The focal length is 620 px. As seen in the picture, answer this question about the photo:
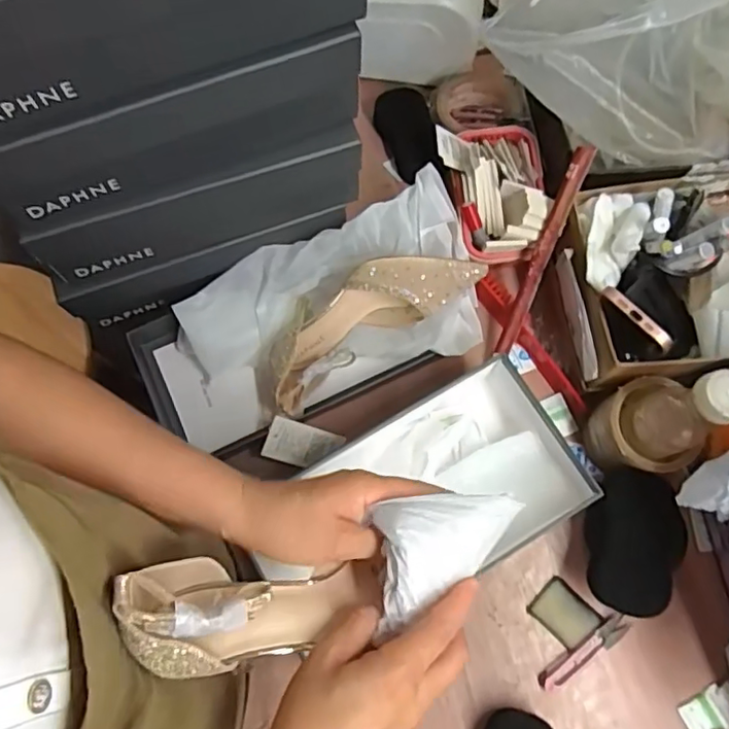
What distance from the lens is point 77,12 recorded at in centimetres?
36.4

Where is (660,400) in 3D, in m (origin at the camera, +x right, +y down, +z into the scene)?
(0.268, 0.032, 0.558)

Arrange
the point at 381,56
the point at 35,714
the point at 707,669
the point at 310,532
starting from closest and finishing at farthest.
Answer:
the point at 35,714 → the point at 310,532 → the point at 707,669 → the point at 381,56

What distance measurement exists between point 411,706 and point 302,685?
0.200 ft

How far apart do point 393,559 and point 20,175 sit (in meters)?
0.38

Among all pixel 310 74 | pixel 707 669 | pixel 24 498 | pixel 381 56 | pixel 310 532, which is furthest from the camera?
pixel 381 56

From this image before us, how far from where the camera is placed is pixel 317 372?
2.059ft

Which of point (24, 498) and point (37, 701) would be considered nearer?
point (37, 701)

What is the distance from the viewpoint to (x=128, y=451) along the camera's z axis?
38.4cm

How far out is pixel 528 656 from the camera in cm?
58.8

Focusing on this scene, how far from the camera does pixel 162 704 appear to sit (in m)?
0.34

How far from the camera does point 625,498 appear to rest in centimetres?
59.1

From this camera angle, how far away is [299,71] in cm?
46.5

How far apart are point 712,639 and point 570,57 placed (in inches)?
21.97

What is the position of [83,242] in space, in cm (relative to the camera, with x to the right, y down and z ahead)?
(-24.4, -10.6, 53.6)

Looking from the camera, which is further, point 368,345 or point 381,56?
point 381,56

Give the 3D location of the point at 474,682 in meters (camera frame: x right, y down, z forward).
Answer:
(0.101, 0.293, 0.569)

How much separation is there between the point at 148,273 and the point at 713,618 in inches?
25.35

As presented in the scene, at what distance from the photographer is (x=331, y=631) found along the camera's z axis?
1.202 ft

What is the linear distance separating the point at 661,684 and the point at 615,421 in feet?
0.82

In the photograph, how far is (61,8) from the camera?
14.11 inches

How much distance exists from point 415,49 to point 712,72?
0.31 m

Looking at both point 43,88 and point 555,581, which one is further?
point 555,581
